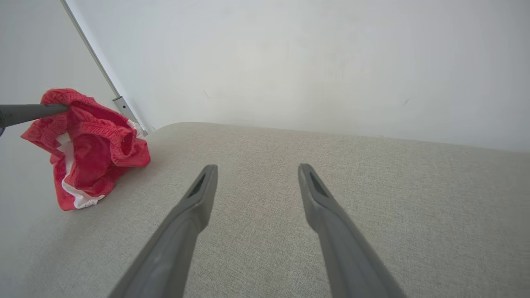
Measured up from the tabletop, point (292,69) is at seven centimetres.
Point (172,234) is fifteen centimetres above the tabletop.
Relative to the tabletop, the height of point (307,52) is eleven centimetres.
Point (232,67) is nine centimetres above the tabletop.
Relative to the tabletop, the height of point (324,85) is three centimetres.
